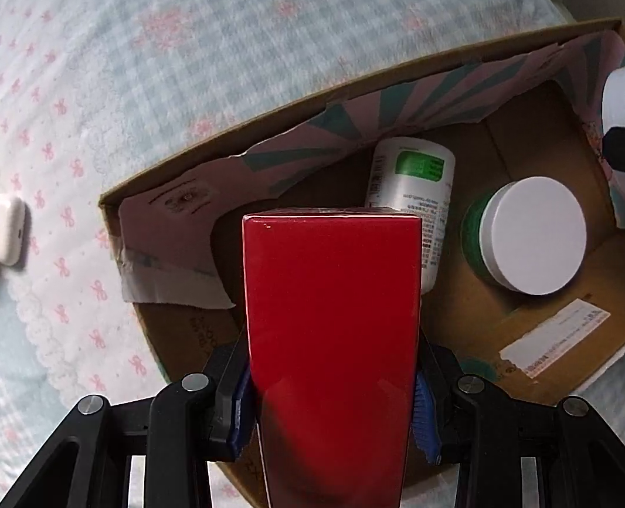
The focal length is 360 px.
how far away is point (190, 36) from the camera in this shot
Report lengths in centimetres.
22.7 cm
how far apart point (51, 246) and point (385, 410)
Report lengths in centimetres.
27.5 cm
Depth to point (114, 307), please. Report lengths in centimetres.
23.5 cm
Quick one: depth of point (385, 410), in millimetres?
84 mm
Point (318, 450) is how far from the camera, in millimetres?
85 mm
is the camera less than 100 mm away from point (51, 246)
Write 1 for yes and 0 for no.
0
